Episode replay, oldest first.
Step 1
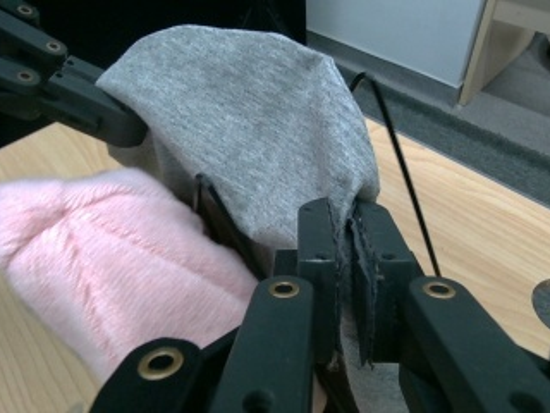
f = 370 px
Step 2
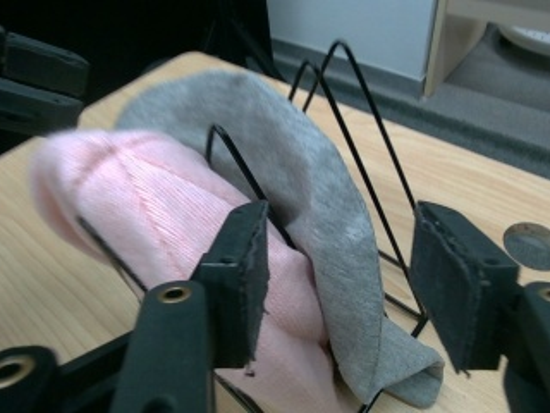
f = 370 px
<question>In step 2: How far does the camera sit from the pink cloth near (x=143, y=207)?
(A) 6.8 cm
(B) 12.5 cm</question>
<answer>B</answer>
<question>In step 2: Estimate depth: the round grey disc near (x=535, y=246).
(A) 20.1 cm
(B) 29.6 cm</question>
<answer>B</answer>
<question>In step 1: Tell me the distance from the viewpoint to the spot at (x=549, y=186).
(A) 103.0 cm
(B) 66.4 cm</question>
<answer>A</answer>
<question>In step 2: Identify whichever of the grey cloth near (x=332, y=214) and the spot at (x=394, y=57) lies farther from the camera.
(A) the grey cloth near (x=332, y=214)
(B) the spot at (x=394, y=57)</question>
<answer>B</answer>
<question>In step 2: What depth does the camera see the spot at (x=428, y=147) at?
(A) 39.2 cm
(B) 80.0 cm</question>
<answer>A</answer>
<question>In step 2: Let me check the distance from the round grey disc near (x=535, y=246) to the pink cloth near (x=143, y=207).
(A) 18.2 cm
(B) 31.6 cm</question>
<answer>B</answer>
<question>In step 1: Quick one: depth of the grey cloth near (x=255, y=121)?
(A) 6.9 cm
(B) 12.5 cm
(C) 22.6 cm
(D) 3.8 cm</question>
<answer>B</answer>
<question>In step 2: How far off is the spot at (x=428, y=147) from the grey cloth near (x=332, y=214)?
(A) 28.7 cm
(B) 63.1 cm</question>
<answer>A</answer>
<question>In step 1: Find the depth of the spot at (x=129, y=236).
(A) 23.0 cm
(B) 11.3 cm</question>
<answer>B</answer>
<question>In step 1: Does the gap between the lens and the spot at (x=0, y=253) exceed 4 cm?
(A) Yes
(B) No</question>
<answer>A</answer>
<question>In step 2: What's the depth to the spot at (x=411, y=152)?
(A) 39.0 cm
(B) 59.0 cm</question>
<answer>A</answer>
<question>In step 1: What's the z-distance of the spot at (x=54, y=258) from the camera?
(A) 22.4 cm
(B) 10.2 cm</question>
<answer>B</answer>
